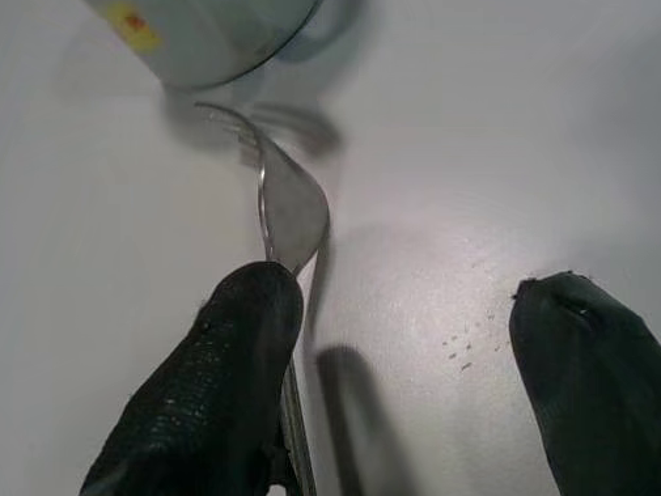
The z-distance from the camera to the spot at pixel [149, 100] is 219 mm.
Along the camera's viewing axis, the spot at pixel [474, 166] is 139 mm out.
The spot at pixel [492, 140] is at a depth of 141 mm.
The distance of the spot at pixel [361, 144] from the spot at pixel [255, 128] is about 38 mm.
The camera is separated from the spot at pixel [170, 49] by 191 mm.
